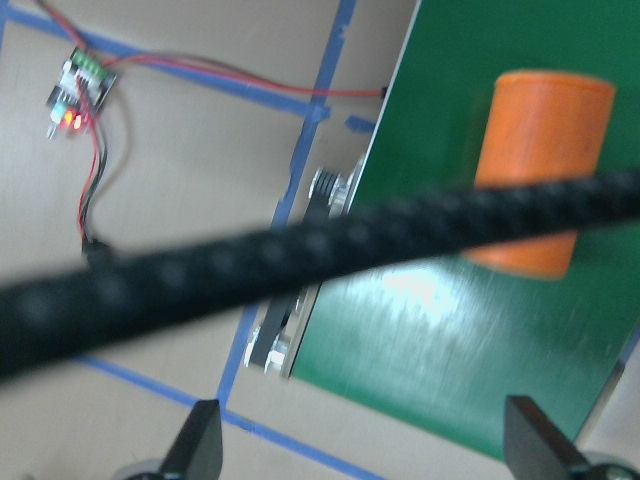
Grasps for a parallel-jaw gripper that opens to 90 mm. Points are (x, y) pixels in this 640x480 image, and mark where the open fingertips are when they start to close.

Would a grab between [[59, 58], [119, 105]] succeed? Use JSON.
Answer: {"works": true}

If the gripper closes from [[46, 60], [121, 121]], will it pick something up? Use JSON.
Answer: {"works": true}

